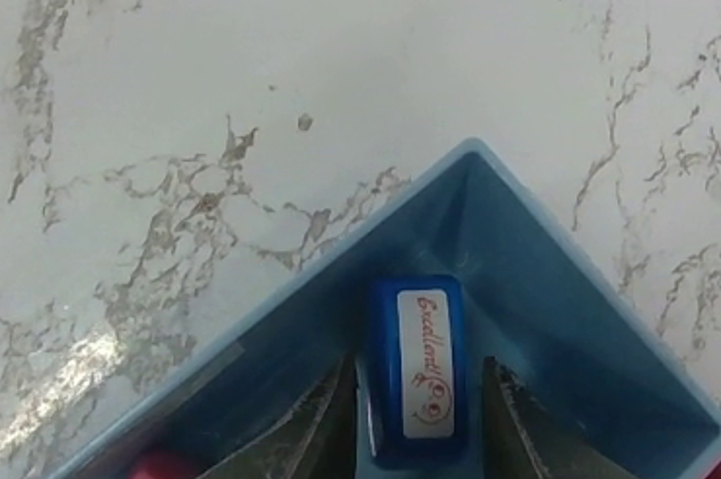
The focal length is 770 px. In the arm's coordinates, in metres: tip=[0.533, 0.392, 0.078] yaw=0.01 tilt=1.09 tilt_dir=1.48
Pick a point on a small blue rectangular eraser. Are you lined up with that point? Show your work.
Small blue rectangular eraser: at (417, 351)
Spot straight below the gripper: (415, 387)
Offset right in the picture: about 0.000 m
Offset up in the picture: about 0.007 m
Picture right, in the arm's axes = (cos(yaw), sin(yaw)) = (cos(0.01), sin(0.01)) = (1.000, 0.010)
Picture up, in the arm's axes = (-sin(yaw), cos(yaw)) = (-0.010, 1.000)
Move = offset right * picture right + offset up * picture up = 0.000 * (1.000, 0.010) + 0.007 * (-0.010, 1.000) = (0.000, 0.007) m
Goal = tip + move = (0.533, 0.392) + (0.000, 0.007) = (0.533, 0.399) m
Distance to move = sqrt(0.000^2 + 0.007^2) = 0.007 m
Lined up (within 0.02 m)? 0.007 < 0.02, so yes
